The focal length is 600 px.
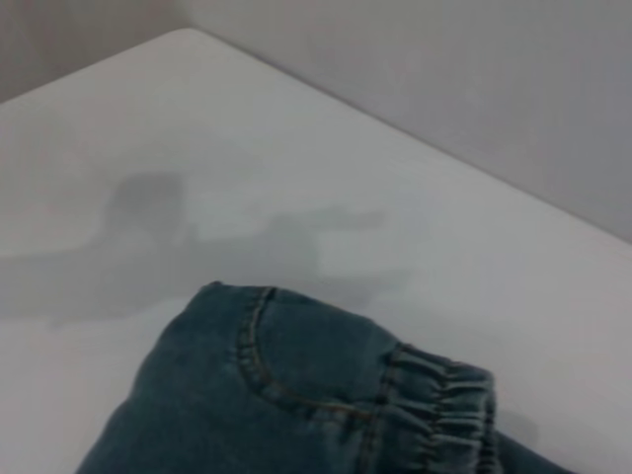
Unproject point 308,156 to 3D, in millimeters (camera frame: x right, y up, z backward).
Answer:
(-11, 63, -459)

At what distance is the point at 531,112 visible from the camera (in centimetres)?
35.8

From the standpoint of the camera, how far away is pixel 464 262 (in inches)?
14.16

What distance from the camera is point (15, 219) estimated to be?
17.56 inches

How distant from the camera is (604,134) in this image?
0.328 metres

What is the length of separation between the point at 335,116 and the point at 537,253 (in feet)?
0.694

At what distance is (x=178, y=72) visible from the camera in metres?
0.589

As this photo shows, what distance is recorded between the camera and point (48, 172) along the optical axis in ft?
1.599

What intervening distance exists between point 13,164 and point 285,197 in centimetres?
24.5

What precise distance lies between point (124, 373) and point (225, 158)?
19.9 cm

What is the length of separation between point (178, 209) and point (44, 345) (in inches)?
5.06

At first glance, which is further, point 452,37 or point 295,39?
point 295,39

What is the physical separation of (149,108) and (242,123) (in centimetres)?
10.0

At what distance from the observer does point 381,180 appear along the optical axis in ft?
1.398

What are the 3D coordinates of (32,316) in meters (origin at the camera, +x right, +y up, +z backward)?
(-0.179, -0.048, -0.373)

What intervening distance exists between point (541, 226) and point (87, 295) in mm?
287

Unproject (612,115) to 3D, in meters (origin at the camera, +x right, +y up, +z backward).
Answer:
(0.153, 0.065, -0.318)

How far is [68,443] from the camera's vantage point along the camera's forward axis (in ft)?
1.007

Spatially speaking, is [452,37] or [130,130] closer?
[452,37]

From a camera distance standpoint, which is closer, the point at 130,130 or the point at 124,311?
the point at 124,311

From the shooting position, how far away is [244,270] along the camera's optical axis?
0.381m
